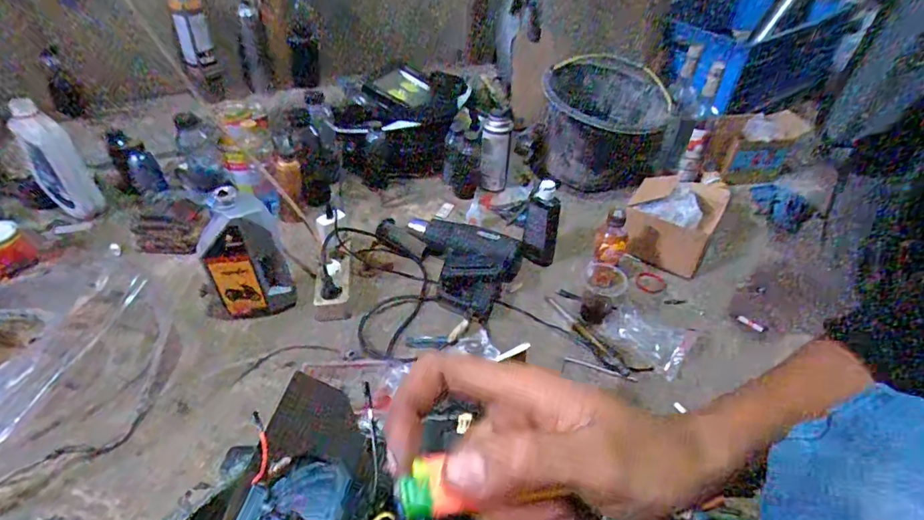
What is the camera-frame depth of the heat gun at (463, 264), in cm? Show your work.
Edge pixels: (411, 220), (485, 320)
Real span parallel to the image plane ~ 22.3 cm
Span in pixels = sqrt((485 - 411)**2 + (320 - 220)**2) = 124 px
Focal length ~ 490 px
Depth = focal length * real span / span in pixels = 490 * 22.3 / 124 = 88.1 cm
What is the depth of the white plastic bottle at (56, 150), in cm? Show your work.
Edge pixels: (15, 98), (88, 218)
Real span parallel to the image plane ~ 28.1 cm
Span in pixels = sqrt((88 - 15)**2 + (218 - 98)**2) = 140 px
Depth = focal length * real span / span in pixels = 490 * 28.1 / 140 = 98.3 cm
